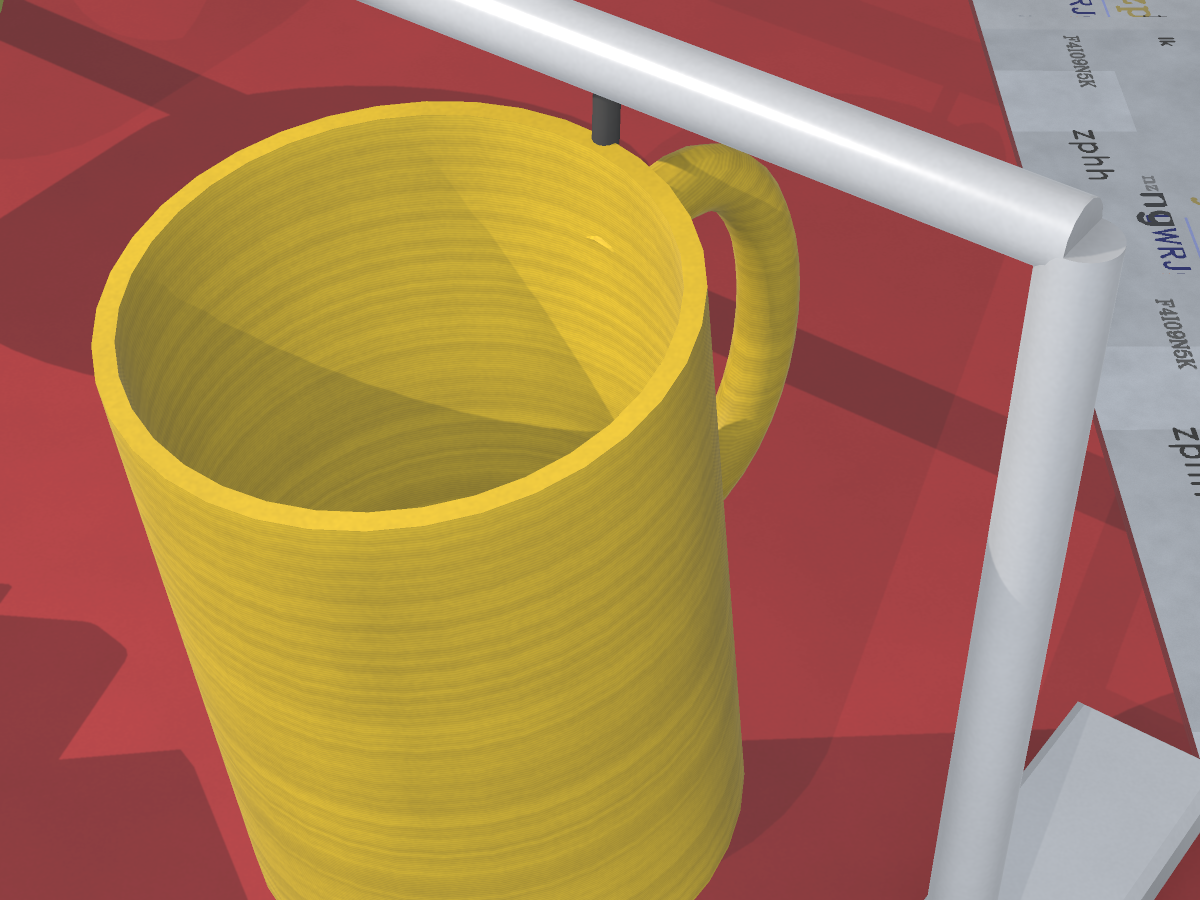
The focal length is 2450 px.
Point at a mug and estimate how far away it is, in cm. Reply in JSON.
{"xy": [432, 377], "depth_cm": 37.8}
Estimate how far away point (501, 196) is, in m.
0.350
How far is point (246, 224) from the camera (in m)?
0.343
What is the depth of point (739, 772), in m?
0.381
